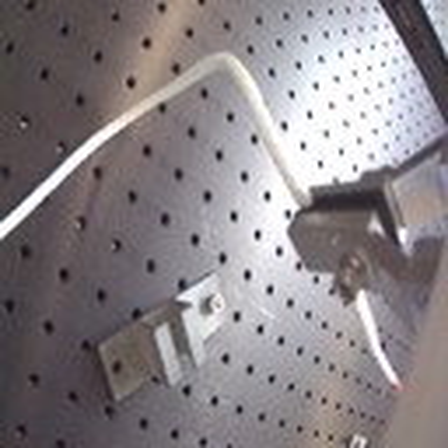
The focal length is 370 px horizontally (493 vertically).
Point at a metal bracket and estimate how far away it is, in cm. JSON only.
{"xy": [152, 344], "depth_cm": 21.0}
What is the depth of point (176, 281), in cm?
24.3
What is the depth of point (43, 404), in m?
0.19
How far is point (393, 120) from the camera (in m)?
0.42
